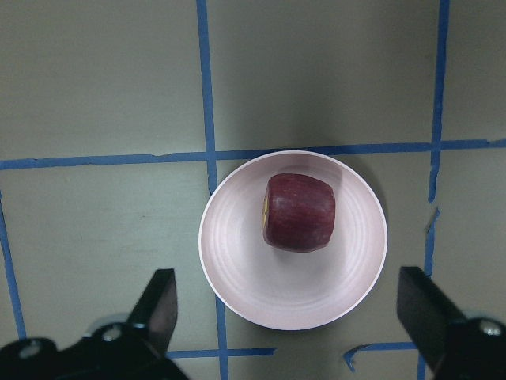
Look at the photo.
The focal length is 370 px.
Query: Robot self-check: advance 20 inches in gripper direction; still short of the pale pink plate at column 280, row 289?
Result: no
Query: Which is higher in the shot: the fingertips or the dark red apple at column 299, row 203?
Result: the dark red apple at column 299, row 203
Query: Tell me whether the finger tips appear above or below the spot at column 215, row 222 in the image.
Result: below
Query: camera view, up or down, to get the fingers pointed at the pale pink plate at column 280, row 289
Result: down
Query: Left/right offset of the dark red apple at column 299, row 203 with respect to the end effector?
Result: right 0.8 inches
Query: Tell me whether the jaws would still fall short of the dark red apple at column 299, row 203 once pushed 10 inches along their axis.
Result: no
